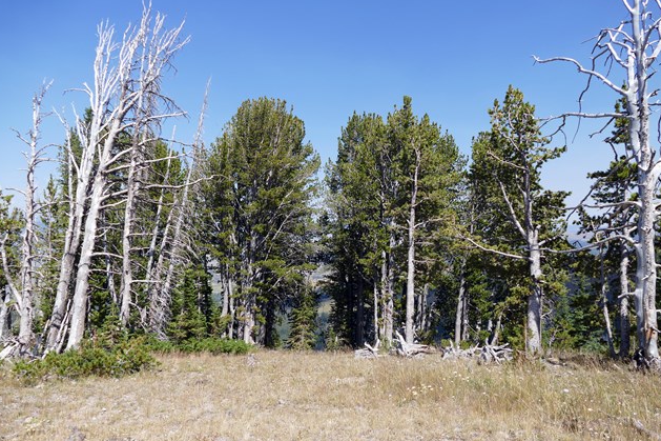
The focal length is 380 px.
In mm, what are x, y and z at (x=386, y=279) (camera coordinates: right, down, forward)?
(3536, 3731, 23923)

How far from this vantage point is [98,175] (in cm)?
1188

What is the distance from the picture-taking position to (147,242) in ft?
73.0

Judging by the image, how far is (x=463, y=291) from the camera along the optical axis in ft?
92.7

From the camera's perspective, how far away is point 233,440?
5844 millimetres

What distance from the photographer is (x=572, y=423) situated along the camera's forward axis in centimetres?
592

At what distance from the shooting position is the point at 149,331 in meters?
18.6

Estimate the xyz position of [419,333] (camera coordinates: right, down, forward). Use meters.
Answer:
(6.79, 8.54, 28.66)

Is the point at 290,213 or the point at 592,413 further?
the point at 290,213

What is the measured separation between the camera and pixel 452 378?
8.96m

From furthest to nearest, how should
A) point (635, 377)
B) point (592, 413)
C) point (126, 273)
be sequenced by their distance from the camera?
point (126, 273) > point (635, 377) > point (592, 413)

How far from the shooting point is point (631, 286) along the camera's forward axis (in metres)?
18.5

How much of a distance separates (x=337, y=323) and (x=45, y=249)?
21584 millimetres

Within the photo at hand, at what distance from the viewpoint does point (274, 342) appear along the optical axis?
106ft

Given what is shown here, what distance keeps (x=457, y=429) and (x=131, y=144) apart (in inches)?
516

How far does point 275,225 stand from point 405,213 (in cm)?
840

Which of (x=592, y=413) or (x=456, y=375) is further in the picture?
(x=456, y=375)

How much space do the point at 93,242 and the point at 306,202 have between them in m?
13.3

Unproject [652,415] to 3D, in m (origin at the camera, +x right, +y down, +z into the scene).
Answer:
(5.11, 3.09, 6.03)

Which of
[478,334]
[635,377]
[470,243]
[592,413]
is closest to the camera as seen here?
[592,413]

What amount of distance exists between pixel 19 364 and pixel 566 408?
1210 centimetres

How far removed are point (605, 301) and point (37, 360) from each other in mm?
23008

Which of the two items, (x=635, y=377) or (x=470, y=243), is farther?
(x=470, y=243)
